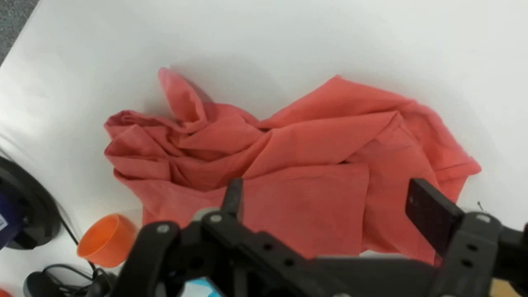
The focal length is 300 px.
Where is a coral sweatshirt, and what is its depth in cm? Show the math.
Position in the image: (314, 142)
Edge pixels: (104, 154), (473, 175)
Size in pixels = √((473 - 104)² + (175 - 154)²) = 370 px
Physical size ≈ 32.8 cm
Depth = focal length × physical size / size in pixels = 300 × 32.8 / 370 = 26.6 cm
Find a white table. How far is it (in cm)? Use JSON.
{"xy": [264, 37], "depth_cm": 24.5}
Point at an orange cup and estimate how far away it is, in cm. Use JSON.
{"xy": [106, 239], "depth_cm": 37.3}
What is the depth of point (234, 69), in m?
0.263
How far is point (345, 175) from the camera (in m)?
0.284
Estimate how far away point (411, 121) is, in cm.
24.9
